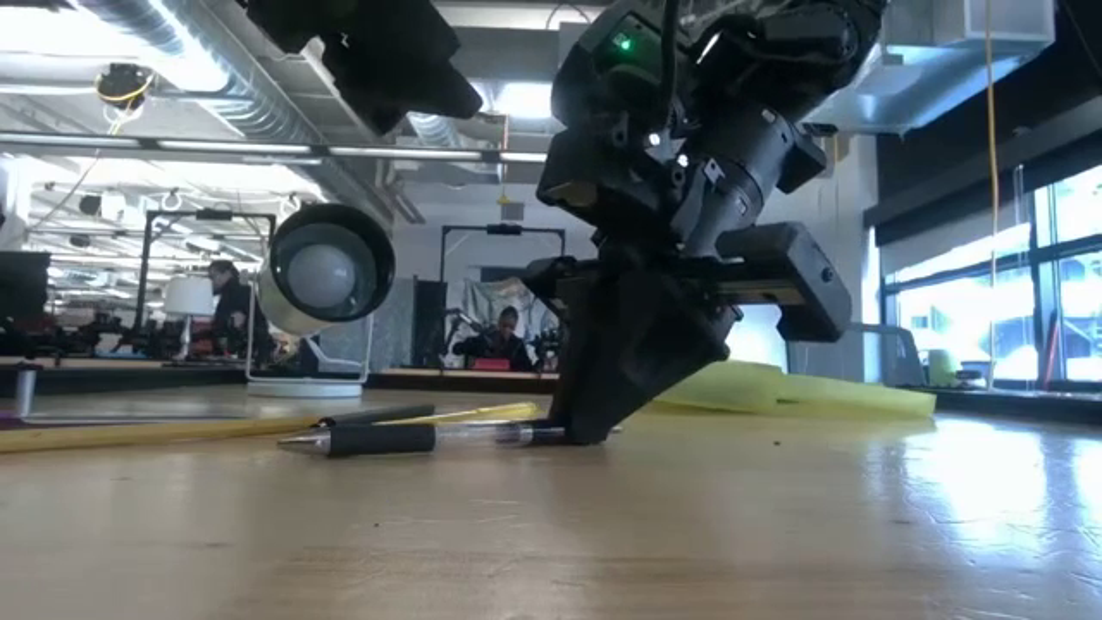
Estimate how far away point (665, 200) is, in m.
0.258
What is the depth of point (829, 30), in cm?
28.9
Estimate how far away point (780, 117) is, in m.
0.303
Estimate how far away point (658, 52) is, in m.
0.296
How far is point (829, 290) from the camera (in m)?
0.212
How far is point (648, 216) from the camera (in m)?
0.260
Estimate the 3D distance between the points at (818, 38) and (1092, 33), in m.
0.253
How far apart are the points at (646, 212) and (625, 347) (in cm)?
6.2
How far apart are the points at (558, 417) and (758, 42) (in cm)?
21.6
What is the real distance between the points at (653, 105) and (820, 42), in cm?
9.1
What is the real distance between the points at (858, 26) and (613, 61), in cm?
14.2
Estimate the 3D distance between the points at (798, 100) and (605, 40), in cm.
11.3
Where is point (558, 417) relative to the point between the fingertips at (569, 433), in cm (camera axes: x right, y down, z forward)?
-0.5, -0.6, 0.5
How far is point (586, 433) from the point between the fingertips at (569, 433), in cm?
1.1
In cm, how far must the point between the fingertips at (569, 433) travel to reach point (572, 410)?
1.3
